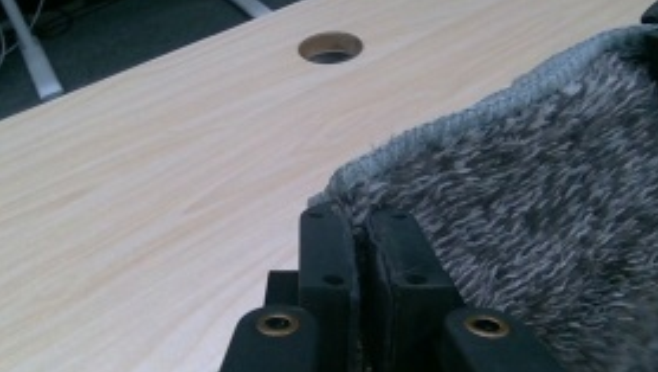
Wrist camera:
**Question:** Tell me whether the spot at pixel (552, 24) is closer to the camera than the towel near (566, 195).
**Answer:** no

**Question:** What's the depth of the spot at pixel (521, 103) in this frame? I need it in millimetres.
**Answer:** 100 millimetres

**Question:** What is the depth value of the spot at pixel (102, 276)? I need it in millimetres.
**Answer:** 246 millimetres

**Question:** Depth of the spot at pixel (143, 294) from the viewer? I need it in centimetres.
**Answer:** 24 centimetres

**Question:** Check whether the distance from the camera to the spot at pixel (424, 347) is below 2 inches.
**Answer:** no

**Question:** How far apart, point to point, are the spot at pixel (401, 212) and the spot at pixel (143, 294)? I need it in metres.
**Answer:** 0.18 metres

